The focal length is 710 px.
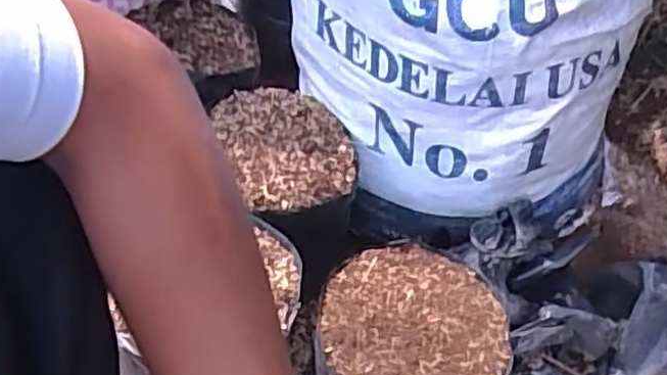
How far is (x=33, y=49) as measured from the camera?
252 millimetres

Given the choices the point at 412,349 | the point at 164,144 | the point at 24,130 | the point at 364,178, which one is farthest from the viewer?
the point at 364,178

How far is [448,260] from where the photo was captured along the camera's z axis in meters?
0.646

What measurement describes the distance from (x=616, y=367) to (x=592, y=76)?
0.987 feet

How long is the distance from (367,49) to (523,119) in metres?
0.165

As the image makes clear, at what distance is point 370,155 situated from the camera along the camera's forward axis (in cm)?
75.2

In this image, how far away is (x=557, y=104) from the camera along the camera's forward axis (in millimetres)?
684

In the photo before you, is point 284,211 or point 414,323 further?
point 284,211

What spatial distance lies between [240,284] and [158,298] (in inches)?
1.54

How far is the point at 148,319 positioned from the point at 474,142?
0.467m

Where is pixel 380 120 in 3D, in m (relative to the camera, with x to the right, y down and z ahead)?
(0.048, -0.065, 0.723)

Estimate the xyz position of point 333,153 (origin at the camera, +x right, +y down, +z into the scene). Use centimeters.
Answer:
(0.1, -3.1, 71.6)

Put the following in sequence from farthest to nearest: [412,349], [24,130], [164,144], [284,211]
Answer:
[284,211], [412,349], [164,144], [24,130]

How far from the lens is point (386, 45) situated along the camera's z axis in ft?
2.223

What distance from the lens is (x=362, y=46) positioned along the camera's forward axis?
2.292 ft

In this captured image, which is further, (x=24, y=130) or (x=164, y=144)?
(x=164, y=144)

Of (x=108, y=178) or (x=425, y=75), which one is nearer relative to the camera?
(x=108, y=178)

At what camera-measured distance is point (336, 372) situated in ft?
1.825

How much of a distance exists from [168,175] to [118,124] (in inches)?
1.04

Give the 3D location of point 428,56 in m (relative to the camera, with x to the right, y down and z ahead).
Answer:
(0.088, -0.117, 0.660)

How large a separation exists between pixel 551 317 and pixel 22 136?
1.823 feet

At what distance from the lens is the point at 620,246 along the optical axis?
2.714ft

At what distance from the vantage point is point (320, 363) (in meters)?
0.601
